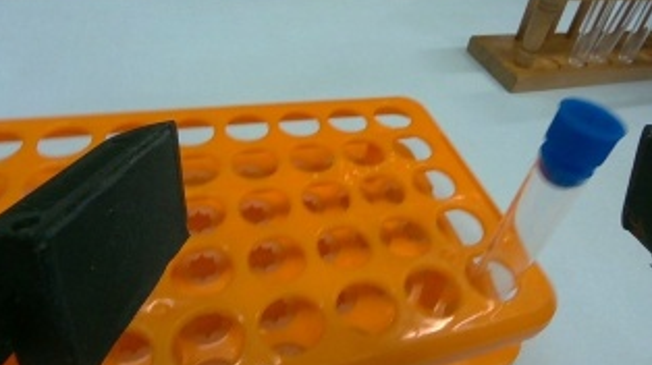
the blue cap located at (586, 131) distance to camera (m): 0.107
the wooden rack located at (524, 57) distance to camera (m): 0.347
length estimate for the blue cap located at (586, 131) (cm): 2.3
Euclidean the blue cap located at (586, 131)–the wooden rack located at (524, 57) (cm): 25.6
